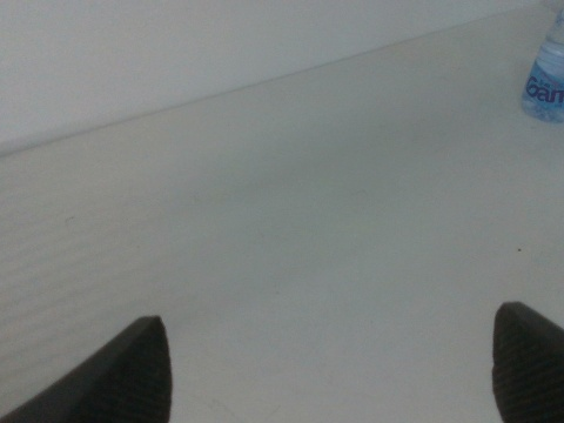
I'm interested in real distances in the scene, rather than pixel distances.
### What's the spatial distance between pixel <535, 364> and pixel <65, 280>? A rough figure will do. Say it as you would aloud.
Forty-five centimetres

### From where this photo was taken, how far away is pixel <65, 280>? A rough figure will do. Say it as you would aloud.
Forty-eight centimetres

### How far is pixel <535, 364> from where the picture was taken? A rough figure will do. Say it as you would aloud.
Ten centimetres

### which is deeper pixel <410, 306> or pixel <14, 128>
Pixel <14, 128>

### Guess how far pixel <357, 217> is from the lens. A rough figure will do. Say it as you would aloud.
Fifty-four centimetres

